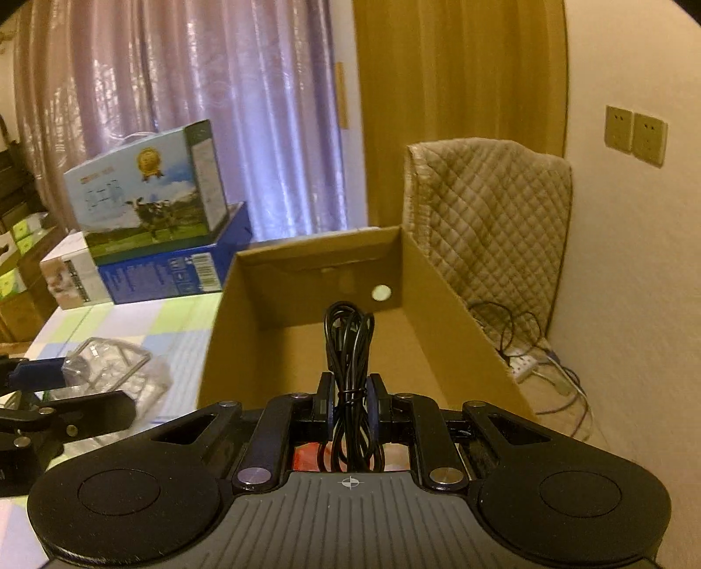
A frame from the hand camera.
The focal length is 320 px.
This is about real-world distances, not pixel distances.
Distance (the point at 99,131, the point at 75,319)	126.2 cm
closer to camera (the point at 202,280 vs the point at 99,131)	the point at 202,280
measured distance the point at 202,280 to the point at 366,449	51.0 cm
